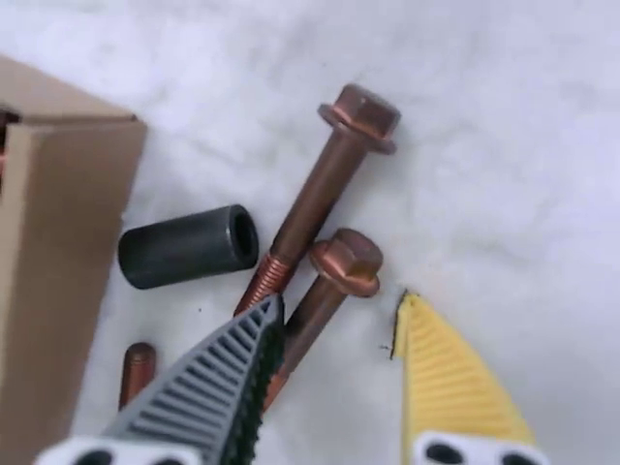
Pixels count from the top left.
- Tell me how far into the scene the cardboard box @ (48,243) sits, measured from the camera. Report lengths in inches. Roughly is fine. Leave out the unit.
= 4
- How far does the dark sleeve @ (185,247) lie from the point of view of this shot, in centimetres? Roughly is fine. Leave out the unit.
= 12
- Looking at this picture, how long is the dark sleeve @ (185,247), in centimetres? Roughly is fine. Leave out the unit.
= 4
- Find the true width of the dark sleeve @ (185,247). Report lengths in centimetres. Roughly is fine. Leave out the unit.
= 2
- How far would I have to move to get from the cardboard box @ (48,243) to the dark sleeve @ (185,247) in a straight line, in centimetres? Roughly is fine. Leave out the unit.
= 3
